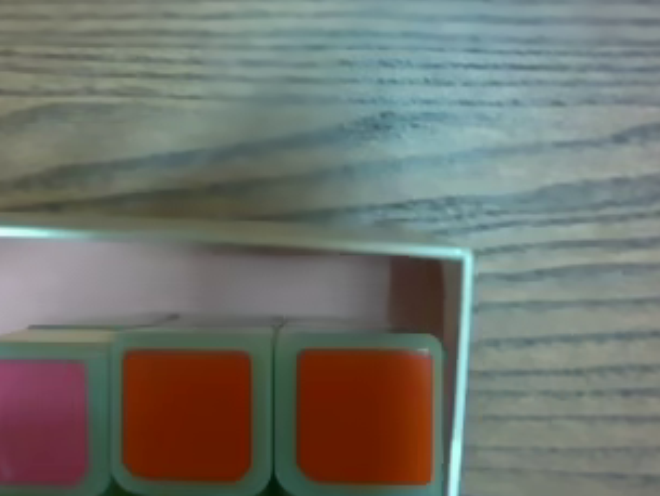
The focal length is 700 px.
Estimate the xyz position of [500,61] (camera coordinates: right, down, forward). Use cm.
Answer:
(4.5, -5.1, 20.9)

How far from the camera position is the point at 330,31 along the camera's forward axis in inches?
8.14

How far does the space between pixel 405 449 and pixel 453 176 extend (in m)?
0.139

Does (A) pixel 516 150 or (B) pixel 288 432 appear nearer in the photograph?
(B) pixel 288 432

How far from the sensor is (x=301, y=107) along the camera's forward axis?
20.7 centimetres

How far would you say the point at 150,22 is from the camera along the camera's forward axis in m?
0.204

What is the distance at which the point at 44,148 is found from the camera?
0.205 metres

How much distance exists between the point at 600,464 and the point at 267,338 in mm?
168

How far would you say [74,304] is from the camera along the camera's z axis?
20.7cm

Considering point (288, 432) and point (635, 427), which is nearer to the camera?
point (288, 432)

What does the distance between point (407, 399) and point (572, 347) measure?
0.146 meters

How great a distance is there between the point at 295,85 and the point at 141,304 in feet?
0.258

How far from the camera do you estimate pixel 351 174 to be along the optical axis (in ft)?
0.686

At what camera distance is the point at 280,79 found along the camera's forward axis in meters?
0.207

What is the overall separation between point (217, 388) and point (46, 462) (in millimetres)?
22

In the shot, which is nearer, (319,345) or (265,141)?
(319,345)

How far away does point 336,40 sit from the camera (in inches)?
8.14

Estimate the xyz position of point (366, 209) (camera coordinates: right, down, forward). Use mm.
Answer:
(10, -11, 210)

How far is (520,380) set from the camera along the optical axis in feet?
0.703

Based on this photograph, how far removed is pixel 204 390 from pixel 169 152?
13.9cm

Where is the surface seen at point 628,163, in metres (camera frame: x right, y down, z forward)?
(0.080, -0.022, 0.212)
